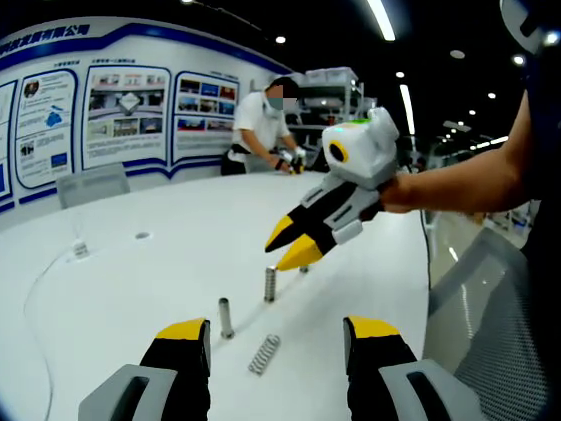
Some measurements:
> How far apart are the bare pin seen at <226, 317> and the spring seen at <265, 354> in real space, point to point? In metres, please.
About 0.060 meters.
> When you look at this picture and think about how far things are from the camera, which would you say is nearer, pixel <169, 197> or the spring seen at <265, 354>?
The spring seen at <265, 354>.
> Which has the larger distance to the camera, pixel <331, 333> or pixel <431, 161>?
Pixel <431, 161>.
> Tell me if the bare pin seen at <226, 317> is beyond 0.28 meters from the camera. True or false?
False.
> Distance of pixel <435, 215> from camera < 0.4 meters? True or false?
False.
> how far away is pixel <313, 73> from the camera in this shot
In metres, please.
About 2.235 meters.
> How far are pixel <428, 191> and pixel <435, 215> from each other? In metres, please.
About 0.933 meters.
